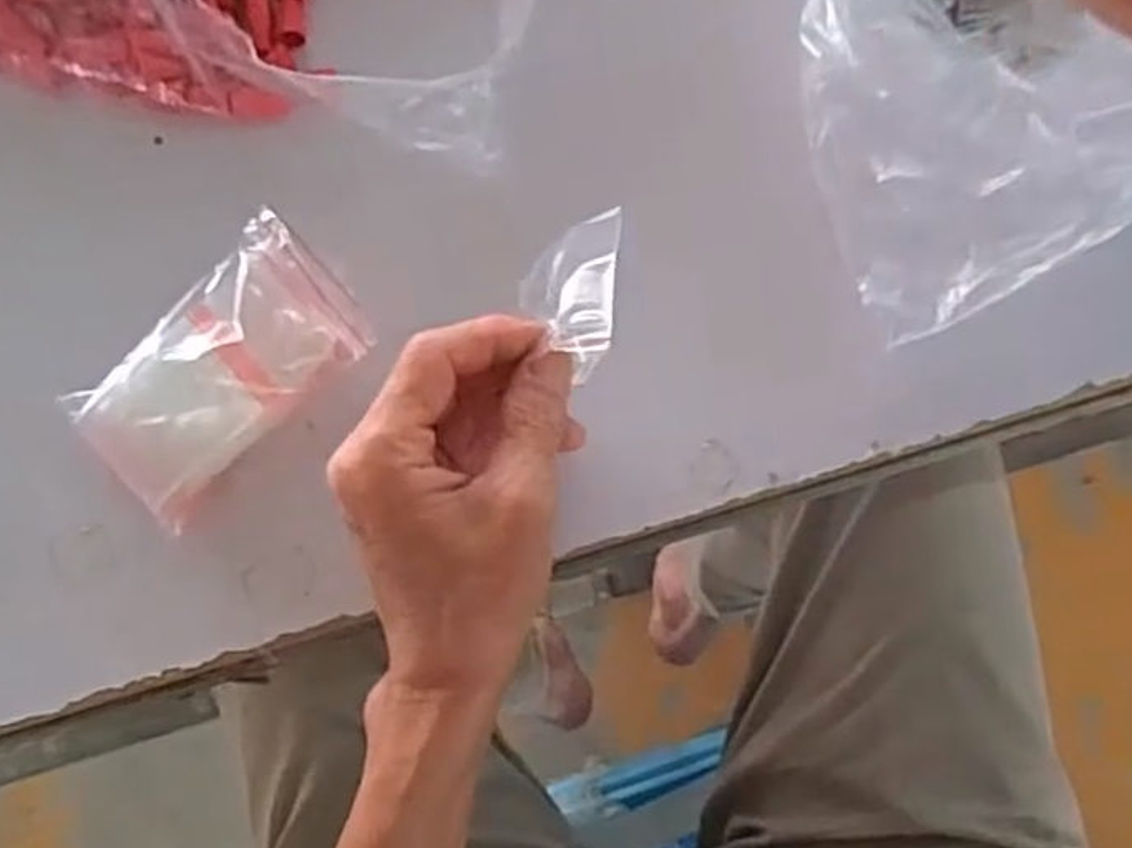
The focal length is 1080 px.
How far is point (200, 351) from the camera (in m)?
0.404
